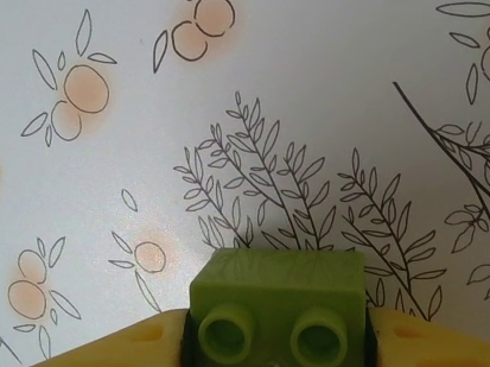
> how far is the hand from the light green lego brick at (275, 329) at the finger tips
1.2 centimetres
